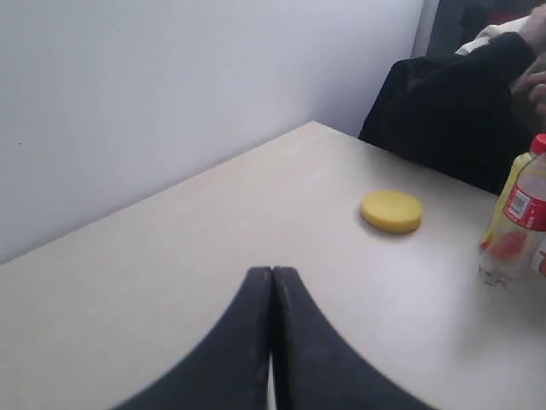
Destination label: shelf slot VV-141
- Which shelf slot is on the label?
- The label gives shelf slot VV-141.
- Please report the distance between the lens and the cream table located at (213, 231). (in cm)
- Roughly 67.2 centimeters
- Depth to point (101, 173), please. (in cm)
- Roughly 64.4 centimeters
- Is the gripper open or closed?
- Closed, or nearly closed
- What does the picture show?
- A pale tabletop with a round yellow object and a red-capped bottle at the right, with a dark gripper at the bottom and a person partly in view.
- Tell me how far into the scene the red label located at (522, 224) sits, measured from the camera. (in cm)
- Roughly 52.1 centimeters
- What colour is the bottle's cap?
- Red
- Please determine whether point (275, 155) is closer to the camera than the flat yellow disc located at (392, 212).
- No
